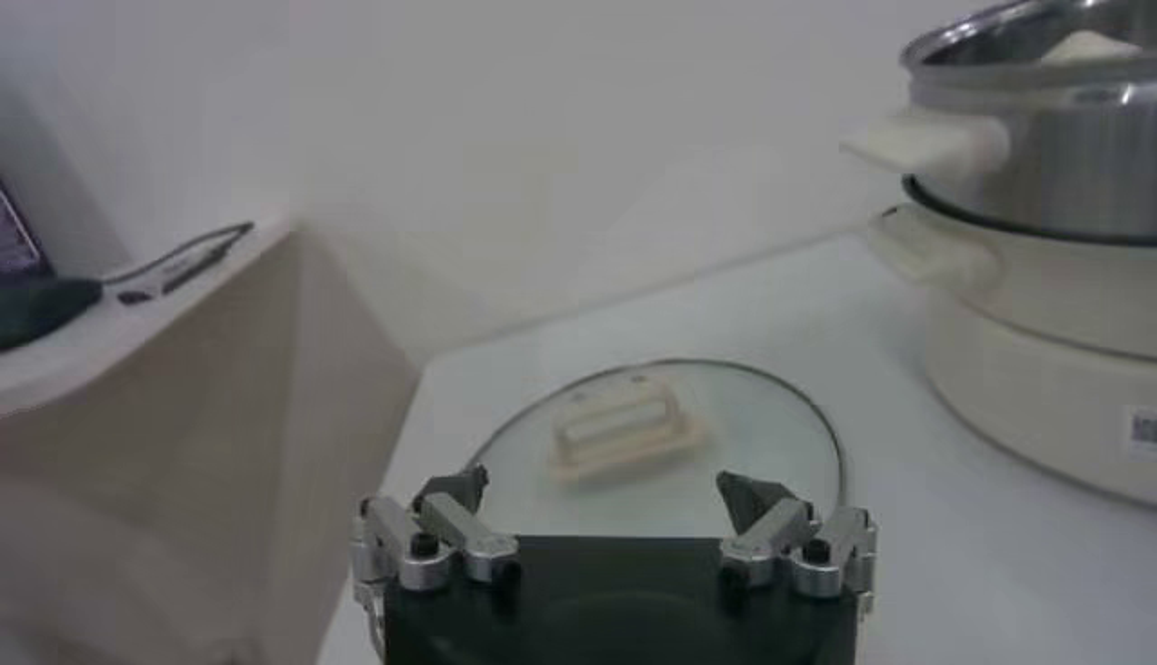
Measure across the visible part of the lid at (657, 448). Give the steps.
Real size ≈ 27.4 cm
Edges: (483, 448), (839, 448)
Size in pixels = 839 - 483 = 356 px
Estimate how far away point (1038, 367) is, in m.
0.296
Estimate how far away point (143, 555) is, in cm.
82.8
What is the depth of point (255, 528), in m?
0.816
